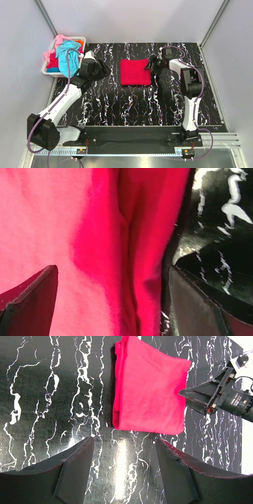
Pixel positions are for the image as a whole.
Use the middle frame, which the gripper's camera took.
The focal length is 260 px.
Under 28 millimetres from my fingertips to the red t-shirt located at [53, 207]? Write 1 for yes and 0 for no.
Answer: 0
